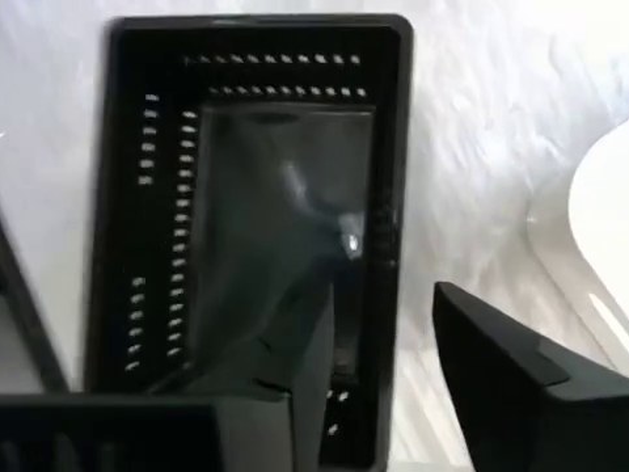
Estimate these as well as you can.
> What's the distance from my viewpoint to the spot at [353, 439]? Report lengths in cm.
16.5 cm
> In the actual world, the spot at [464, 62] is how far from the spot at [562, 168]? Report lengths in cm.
6.9 cm
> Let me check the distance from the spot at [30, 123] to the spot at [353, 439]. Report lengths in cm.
24.5 cm
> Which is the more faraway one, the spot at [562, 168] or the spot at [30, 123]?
the spot at [30, 123]
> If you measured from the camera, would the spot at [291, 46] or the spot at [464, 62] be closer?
the spot at [291, 46]
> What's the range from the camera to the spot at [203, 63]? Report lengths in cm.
17.8 cm
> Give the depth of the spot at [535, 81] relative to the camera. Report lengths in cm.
19.2 cm
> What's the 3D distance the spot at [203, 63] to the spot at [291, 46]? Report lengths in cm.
4.0 cm
